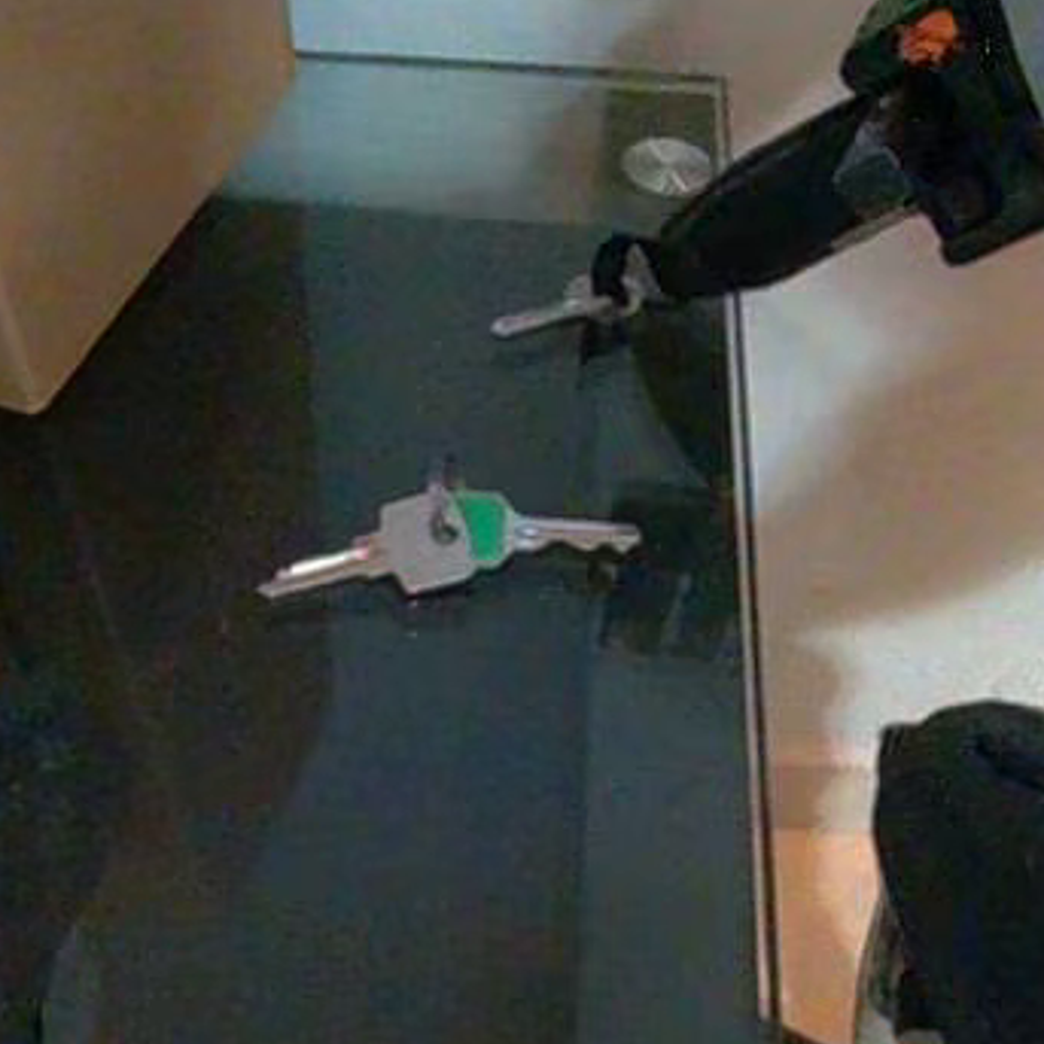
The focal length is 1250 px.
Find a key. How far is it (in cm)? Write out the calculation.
Position in the image: (418, 543)
Edge pixels: (259, 591), (467, 531)
Apparent span = √((467 − 259)² + (591 − 531)²) = 216 px
Real span ≈ 5.4 cm
Depth = focal length × real span ÷ apparent span = 1250 × 5.4 ÷ 216 = 31.2 cm
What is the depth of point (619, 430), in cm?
33.9
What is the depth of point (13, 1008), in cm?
8.3
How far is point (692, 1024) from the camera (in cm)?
25.5
